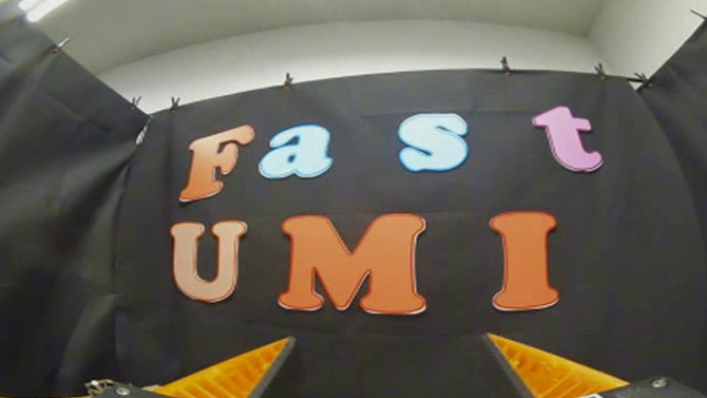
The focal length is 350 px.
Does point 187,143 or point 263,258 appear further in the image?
point 187,143

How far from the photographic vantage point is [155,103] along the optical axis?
176.2cm

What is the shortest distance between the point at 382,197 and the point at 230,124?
630 millimetres

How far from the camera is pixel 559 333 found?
2.160 feet

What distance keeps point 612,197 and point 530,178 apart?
0.26 meters

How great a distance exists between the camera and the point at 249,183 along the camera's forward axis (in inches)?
39.62

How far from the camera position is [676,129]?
0.71 meters

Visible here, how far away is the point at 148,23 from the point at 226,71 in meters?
0.87

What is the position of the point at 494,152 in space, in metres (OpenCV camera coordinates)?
(0.376, -0.149, 0.872)

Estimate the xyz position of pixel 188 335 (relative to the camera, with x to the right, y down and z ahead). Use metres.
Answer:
(-0.506, 0.449, 0.872)

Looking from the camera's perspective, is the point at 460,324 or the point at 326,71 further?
the point at 326,71

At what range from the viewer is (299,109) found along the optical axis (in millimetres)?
1081

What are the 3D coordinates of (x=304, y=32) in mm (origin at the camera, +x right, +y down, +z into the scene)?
(-318, -1149, 1840)

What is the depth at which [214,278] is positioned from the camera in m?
0.91

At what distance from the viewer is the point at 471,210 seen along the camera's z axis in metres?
0.82

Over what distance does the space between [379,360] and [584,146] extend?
883 millimetres

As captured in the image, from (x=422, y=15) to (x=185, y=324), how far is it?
7.250ft

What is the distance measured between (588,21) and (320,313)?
8.350 ft

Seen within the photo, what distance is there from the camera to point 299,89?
1121mm

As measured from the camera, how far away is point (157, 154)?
1.13 metres

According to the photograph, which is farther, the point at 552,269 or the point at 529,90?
the point at 529,90

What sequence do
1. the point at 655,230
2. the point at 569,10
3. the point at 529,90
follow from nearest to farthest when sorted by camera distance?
the point at 655,230 < the point at 529,90 < the point at 569,10

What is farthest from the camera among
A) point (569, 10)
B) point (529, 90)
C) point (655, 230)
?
point (569, 10)
